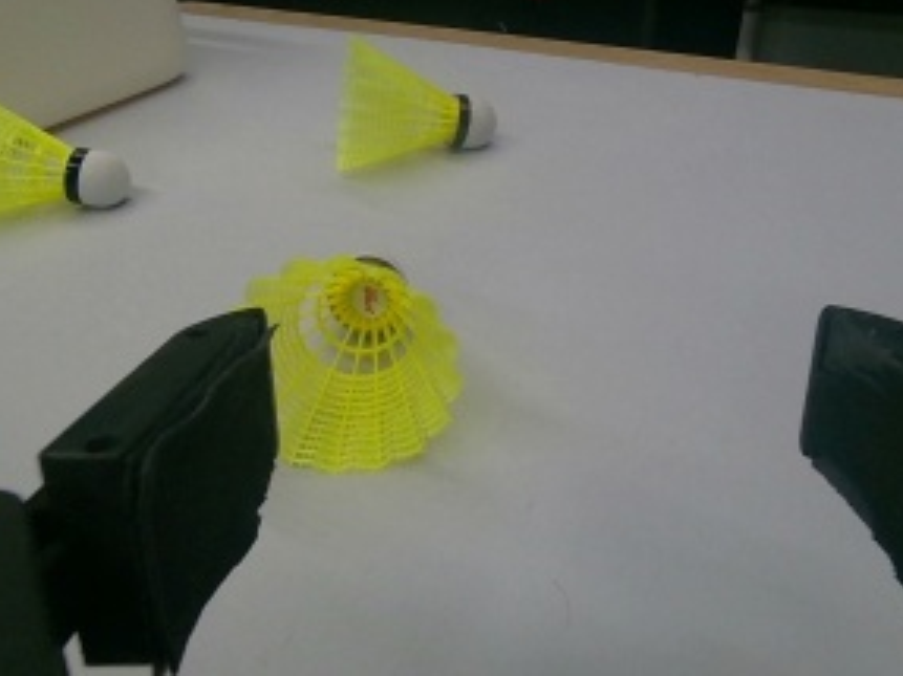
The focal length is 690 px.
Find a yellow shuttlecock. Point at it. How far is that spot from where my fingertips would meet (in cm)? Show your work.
Where the fingertips would meet: at (534, 338), depth ≈ 11.2 cm
Yellow shuttlecock: at (366, 382), depth ≈ 21.5 cm
Ahead = object depth − fingertip depth = 21.5 − 11.2 = 10.3 cm
Right of the fingertips ≈ -4.4 cm
Down from the fingertips ≈ 2.0 cm
Total distance = √(ahead² + right² + down²) = √(10.3² + (-4.4)² + 2.0²) = 11.4 cm
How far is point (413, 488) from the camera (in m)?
0.188
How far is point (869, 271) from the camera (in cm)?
25.9
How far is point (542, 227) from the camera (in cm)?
29.5
